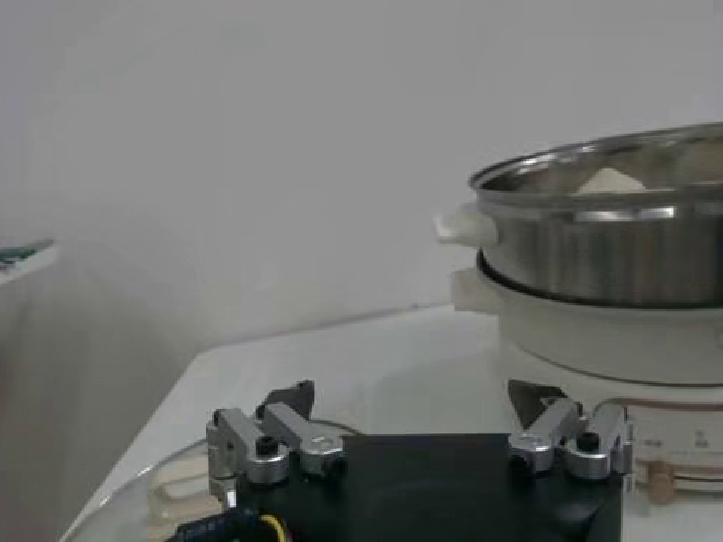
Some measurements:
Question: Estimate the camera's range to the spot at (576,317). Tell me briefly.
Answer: 31.6cm, roughly.

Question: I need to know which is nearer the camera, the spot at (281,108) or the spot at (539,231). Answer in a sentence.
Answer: The spot at (539,231) is nearer the lens.

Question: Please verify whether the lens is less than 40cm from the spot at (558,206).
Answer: yes

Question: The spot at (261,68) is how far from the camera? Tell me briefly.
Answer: Depth: 64.6cm.

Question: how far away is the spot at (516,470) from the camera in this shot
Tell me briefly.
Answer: Maybe 15.0cm.

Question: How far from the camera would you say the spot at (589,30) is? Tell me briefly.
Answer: Looks like 61.8cm.

